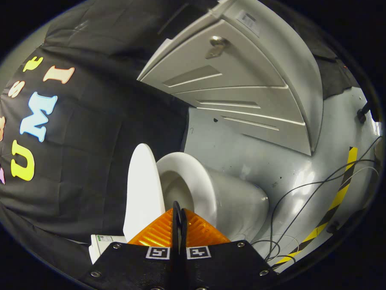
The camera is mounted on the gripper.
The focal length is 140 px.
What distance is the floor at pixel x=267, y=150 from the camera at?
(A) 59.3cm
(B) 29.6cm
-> A
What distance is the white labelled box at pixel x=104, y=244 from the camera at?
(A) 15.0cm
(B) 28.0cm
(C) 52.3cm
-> B
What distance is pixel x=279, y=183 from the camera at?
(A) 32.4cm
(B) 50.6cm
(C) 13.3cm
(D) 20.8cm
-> B
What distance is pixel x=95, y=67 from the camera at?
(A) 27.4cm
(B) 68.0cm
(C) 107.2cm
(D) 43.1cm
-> B
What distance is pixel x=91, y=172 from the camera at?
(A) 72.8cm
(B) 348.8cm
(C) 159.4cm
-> A
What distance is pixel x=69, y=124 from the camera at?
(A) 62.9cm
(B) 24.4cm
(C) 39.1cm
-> A
